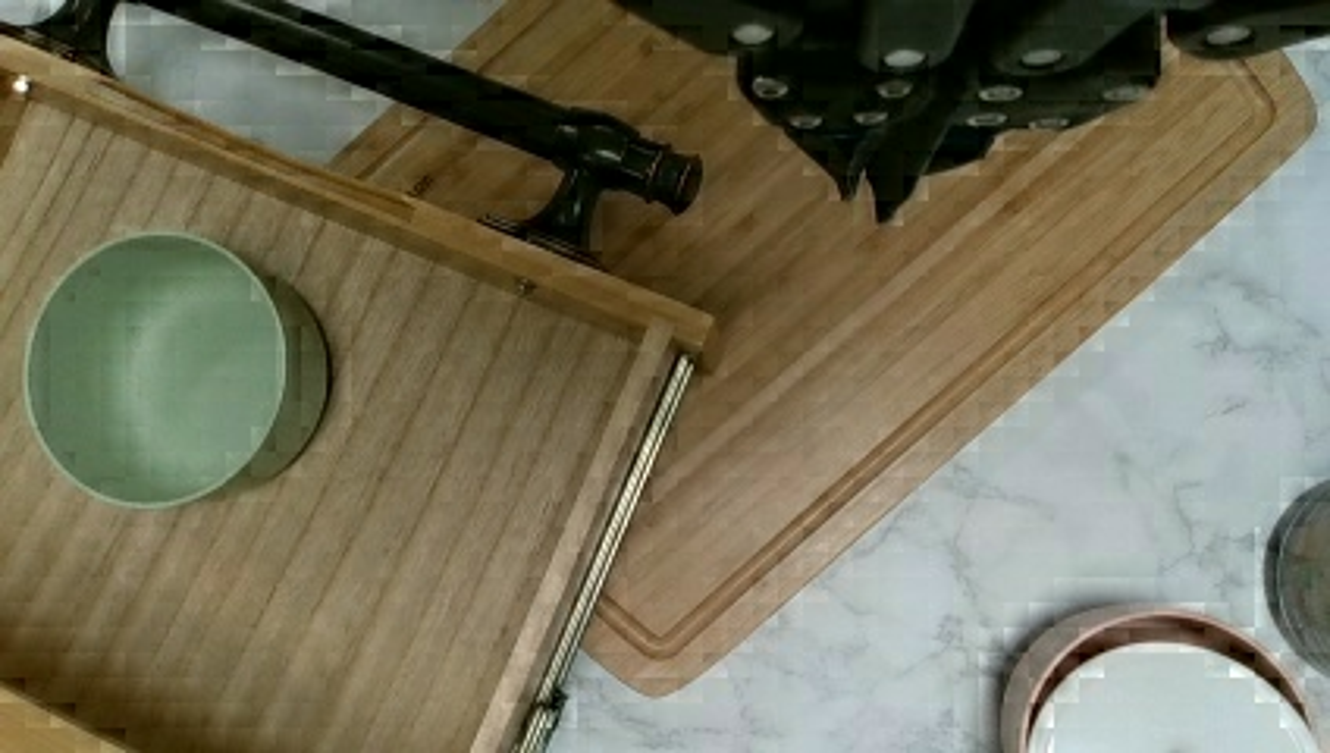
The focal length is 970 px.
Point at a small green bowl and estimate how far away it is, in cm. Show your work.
Position in the image: (155, 368)
Endpoints: (155, 236), (155, 506)
Apparent size = 506 - 236 = 270 px
Real size ≈ 10.9 cm
Depth = focal length * real size / apparent size = 970 * 10.9 / 270 = 39.2 cm
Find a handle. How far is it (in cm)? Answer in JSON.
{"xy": [613, 155], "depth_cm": 37.6}
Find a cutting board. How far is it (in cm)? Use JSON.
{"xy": [970, 362], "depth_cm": 43.2}
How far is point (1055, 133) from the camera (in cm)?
44.0
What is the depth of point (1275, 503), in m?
0.421
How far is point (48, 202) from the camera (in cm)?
44.8
